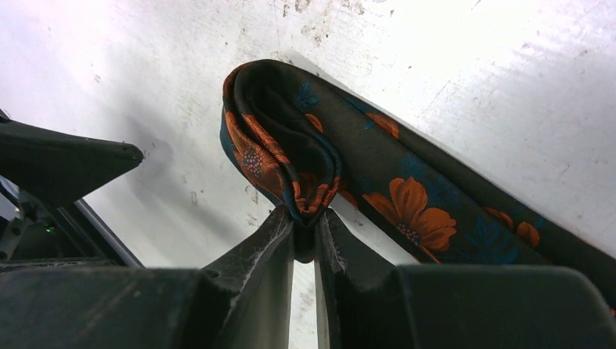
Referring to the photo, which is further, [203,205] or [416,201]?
[203,205]

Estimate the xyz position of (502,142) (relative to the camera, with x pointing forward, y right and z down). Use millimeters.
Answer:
(129, 77, -13)

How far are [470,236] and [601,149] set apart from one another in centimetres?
5.4

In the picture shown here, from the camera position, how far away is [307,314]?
20.7 cm

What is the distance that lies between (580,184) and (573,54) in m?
0.047

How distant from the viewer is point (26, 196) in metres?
0.404

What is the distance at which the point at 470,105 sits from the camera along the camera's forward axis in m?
0.133

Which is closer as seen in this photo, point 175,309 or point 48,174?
point 175,309

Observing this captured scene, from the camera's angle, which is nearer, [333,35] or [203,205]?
[333,35]

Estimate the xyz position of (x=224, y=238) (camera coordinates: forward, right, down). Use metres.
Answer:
(0.235, -0.060, 0.045)

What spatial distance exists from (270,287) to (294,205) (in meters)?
0.057

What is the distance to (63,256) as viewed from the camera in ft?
1.188

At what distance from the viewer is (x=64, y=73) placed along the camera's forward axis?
31.0 cm

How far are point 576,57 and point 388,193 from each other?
0.275ft

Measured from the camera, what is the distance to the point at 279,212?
130mm

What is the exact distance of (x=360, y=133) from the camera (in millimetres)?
151

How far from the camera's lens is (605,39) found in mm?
107

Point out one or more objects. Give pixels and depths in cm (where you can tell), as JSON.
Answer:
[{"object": "table", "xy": [484, 59], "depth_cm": 12.7}, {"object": "floral tie", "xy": [404, 196]}]
